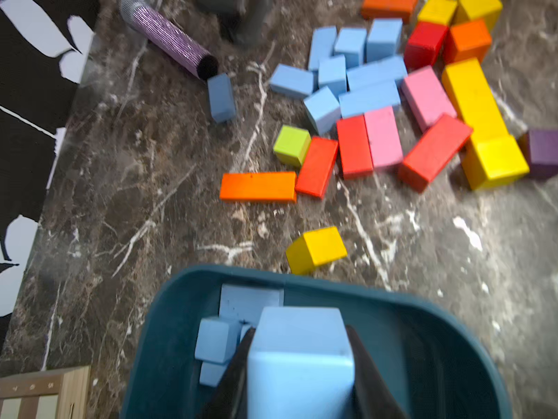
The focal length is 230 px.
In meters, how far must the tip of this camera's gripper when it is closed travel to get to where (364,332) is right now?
0.134

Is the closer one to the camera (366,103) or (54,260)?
(366,103)

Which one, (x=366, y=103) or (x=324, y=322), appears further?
(x=366, y=103)

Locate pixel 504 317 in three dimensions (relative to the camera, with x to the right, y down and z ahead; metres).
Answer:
(0.176, 0.079, 0.173)

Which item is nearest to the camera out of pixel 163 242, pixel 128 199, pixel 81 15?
pixel 163 242

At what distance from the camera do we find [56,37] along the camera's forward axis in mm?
461

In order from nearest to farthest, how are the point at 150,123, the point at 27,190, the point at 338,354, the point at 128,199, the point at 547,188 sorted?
the point at 338,354 < the point at 547,188 < the point at 128,199 < the point at 150,123 < the point at 27,190

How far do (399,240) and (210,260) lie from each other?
200 millimetres

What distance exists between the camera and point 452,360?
0.539 feet

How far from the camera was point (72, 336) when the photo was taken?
308 mm

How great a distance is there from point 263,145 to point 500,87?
25.4 cm

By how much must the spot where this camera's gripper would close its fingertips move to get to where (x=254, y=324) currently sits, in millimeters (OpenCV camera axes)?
(-28, 50, 123)

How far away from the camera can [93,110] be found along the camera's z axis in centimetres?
42.7

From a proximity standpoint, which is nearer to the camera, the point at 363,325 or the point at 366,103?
the point at 363,325

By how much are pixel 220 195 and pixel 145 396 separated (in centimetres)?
17.8

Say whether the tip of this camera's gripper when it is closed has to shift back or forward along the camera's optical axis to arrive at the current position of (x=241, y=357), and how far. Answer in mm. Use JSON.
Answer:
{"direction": "back", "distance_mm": 17}

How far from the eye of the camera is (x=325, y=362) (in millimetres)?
66

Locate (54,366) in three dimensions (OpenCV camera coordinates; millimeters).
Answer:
(-268, 176, 305)

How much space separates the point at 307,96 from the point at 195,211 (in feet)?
0.616

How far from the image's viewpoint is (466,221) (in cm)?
19.8

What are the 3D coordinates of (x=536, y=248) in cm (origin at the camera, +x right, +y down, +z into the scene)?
(20.8, 3.0, 17.7)

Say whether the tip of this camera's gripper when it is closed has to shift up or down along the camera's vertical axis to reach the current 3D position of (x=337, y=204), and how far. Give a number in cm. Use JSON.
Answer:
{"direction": "up", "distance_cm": 5.3}

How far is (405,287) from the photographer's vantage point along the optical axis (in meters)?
0.201

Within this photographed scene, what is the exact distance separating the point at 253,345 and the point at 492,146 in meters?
0.228

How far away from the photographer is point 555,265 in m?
0.170

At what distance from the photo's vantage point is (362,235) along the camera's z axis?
224 millimetres
